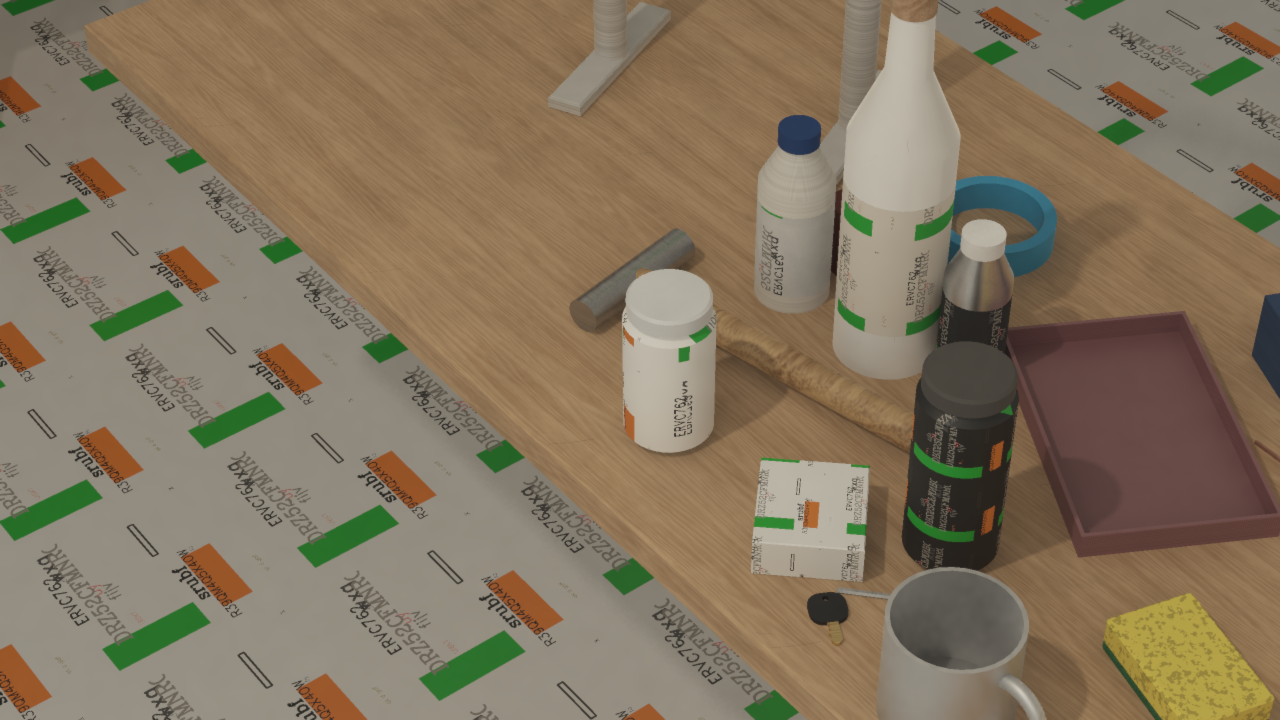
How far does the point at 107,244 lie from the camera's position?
313.1cm

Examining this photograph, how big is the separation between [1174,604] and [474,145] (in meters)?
0.699

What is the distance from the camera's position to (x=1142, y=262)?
5.818 feet

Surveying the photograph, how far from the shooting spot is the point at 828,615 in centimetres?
150.3

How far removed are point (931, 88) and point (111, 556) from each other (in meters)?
1.461

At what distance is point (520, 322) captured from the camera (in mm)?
1724

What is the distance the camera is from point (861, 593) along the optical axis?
1.518m

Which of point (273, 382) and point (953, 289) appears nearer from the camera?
point (953, 289)

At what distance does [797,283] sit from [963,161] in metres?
0.235

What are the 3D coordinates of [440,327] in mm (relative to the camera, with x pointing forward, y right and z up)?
(1720, -145, 24)

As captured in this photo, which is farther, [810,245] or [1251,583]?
[810,245]

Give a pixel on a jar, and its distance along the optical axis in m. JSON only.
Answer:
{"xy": [669, 360], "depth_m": 1.557}

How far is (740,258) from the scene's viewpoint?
177.9 centimetres

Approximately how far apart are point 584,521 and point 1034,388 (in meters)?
1.143

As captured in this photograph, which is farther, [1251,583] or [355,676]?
[355,676]

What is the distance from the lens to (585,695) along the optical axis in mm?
2545

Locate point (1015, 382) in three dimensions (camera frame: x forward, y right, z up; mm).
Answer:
(1445, 229, -14)

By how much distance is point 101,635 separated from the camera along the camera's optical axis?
261.2cm

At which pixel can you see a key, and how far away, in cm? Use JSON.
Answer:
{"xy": [829, 613], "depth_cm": 150.4}
